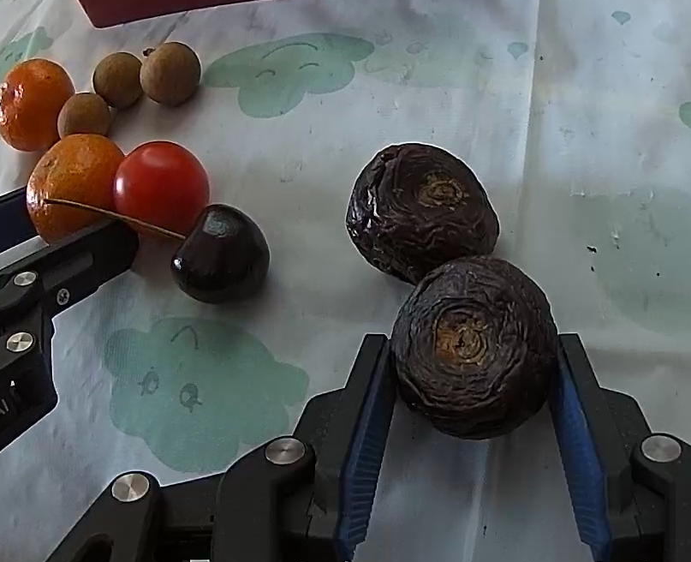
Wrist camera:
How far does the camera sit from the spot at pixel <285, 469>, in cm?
About 7.8 cm
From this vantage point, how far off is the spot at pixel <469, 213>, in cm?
About 12.4 cm
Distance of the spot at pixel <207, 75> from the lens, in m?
About 0.202 m
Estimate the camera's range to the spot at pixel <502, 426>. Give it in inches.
About 4.0 in
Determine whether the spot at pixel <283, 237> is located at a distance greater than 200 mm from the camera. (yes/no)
No
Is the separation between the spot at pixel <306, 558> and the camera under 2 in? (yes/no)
No
